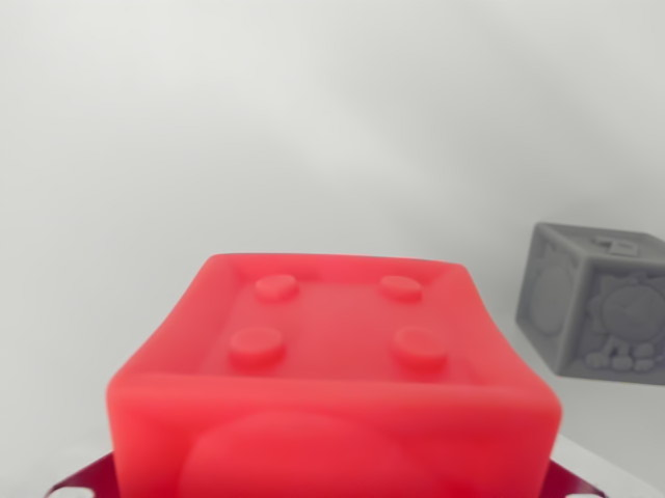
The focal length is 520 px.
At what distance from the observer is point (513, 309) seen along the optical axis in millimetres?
267

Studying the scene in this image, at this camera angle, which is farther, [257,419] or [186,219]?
[186,219]

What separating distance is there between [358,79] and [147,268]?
13.7cm

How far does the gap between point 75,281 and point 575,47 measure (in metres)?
0.258

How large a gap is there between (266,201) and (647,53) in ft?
0.601

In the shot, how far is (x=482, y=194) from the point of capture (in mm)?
251

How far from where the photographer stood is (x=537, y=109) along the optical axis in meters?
0.240

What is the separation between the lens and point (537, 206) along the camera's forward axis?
25.2 cm

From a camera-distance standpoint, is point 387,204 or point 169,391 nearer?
point 169,391

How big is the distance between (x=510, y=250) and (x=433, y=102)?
8.1 cm

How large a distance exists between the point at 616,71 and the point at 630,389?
162 millimetres

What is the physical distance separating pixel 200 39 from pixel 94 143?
0.225 ft

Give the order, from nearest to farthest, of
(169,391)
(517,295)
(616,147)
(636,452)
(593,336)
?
(169,391)
(593,336)
(616,147)
(517,295)
(636,452)

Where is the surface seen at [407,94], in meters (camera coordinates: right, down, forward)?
(0.031, -0.070, 0.238)

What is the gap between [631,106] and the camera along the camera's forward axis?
0.239 m

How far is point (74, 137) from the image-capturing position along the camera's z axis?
0.797 feet

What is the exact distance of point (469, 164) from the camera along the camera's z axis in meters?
0.247

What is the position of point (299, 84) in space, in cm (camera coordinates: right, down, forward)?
(-1.8, -7.5, 23.7)

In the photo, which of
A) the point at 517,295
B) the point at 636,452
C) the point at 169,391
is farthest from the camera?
the point at 636,452

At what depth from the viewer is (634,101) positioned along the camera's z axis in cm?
23.9

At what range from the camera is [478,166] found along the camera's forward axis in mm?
247

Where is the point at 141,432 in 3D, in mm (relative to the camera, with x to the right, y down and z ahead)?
(-25, 23, 67)

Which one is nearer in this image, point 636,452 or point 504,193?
point 504,193
